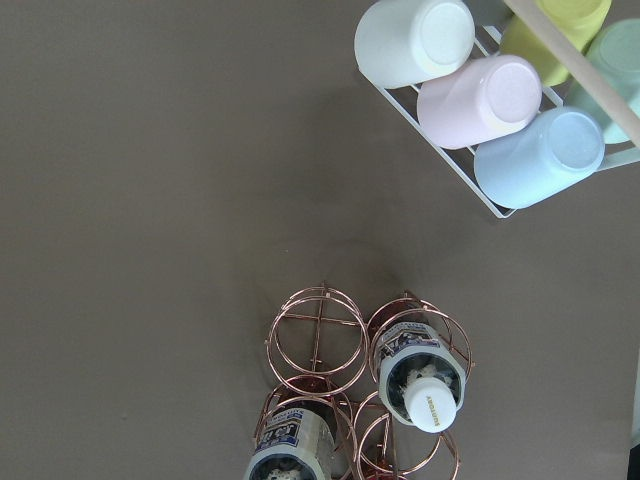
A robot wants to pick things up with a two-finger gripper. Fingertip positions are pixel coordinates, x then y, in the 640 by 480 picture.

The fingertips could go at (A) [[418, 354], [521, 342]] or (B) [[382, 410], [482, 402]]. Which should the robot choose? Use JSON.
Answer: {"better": "B", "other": "slips"}

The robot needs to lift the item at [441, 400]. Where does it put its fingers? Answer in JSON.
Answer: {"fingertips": [[377, 393], [484, 386]]}

